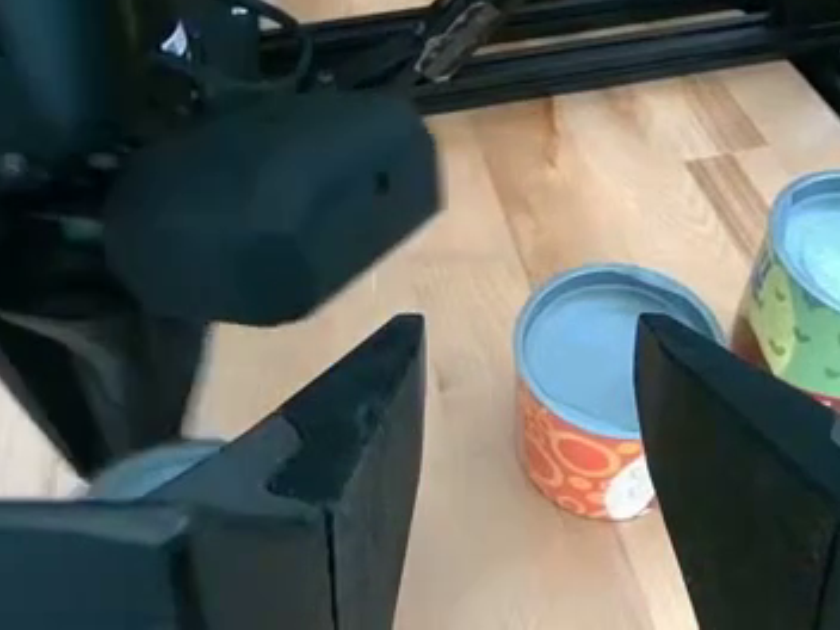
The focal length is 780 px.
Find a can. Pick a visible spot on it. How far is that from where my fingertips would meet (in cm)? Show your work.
Where the fingertips would meet: pixel (527, 344), depth ≈ 11.0 cm
Can: pixel (578, 320), depth ≈ 24.7 cm
Ahead = object depth - fingertip depth = 24.7 - 11.0 = 13.7 cm
Right of the fingertips ≈ 2.9 cm
Down from the fingertips ≈ 1.7 cm
Distance = √(ahead² + right² + down²) = √(13.7² + 2.9² + 1.7²) = 14.1 cm
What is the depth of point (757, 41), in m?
0.418
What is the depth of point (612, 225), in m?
0.346
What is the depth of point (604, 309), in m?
0.251
